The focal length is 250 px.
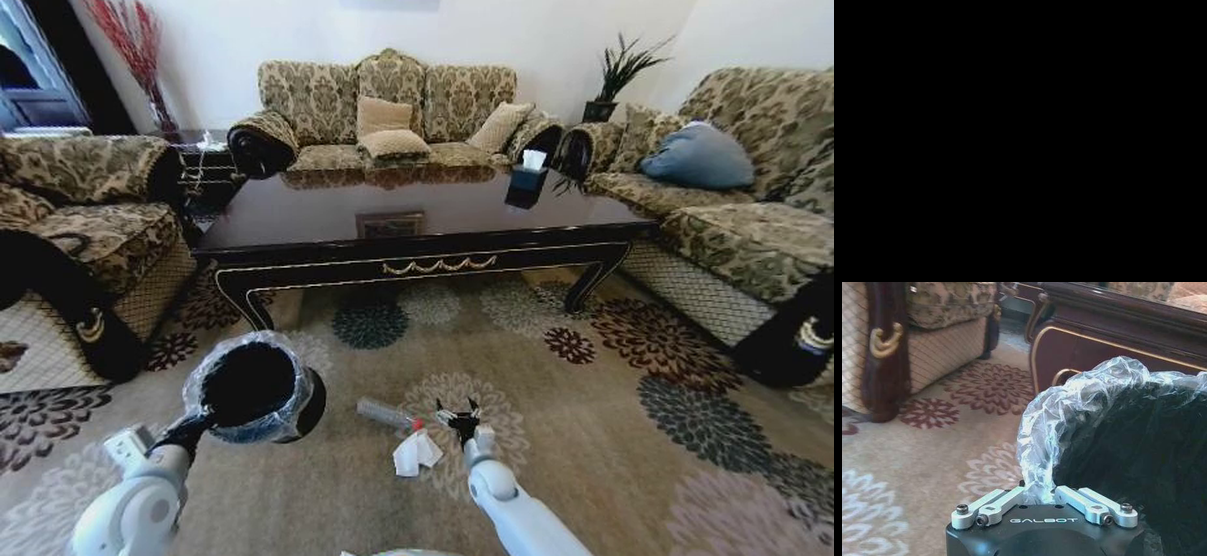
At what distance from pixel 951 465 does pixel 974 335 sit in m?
0.776

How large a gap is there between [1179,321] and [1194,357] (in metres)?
0.100

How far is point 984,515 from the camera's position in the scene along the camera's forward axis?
128 mm

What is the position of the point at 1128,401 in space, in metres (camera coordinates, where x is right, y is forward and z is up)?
(0.093, 0.219, 0.016)

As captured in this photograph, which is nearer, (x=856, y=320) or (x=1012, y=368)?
(x=856, y=320)

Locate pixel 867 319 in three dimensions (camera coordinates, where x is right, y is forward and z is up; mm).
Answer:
(-416, 652, 264)

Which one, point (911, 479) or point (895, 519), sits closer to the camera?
point (895, 519)

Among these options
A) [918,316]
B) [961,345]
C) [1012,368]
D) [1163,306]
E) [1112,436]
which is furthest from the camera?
[1012,368]

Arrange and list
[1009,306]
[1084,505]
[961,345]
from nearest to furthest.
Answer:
[1084,505] → [961,345] → [1009,306]

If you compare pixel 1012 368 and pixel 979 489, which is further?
pixel 1012 368

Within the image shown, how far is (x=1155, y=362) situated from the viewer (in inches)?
23.59

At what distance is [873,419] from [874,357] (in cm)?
22.5

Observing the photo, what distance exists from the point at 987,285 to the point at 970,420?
0.602m

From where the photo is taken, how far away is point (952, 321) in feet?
3.093

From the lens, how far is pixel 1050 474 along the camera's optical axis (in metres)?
0.173

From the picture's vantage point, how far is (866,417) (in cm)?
79.0

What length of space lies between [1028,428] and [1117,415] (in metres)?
0.087

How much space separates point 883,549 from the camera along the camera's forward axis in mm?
486

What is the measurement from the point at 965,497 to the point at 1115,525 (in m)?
0.570

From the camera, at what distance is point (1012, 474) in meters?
0.739

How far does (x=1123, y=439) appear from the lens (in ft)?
0.773

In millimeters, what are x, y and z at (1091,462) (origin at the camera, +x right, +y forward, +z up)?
(66, 245, -44)

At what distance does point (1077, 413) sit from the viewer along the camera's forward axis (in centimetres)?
19.3
